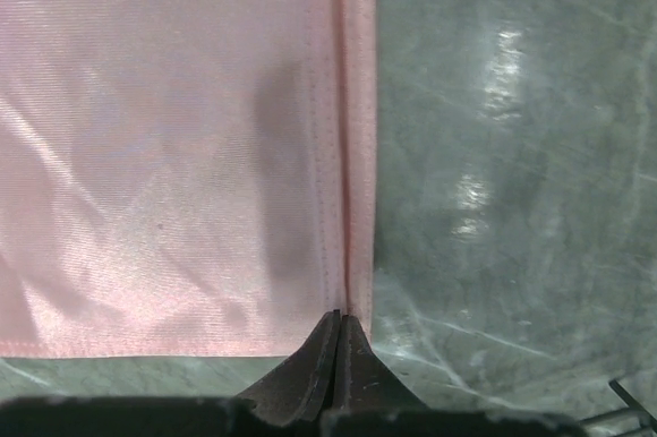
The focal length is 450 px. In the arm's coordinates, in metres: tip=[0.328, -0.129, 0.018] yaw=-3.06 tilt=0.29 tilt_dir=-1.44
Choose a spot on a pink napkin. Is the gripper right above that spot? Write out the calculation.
Pink napkin: at (187, 138)
Where the gripper would land: (344, 310)
Offset right in the image ≈ -0.042 m
Offset up in the image ≈ 0.061 m
Image right, in the arm's axes = (cos(yaw), sin(yaw)) = (cos(-3.06), sin(-3.06)) = (-0.997, -0.082)
Image up, in the arm's axes = (-sin(yaw), cos(yaw)) = (0.082, -0.997)
Move = offset right * image right + offset up * image up = -0.042 * (-0.997, -0.082) + 0.061 * (0.082, -0.997) = (0.047, -0.057) m
Goal = tip + move = (0.328, -0.129) + (0.047, -0.057) = (0.375, -0.186) m
Length of the move = sqrt(0.047^2 + (-0.057)^2) = 0.074 m
Lined up (within 0.02 m)? 0.074 >= 0.02, so no
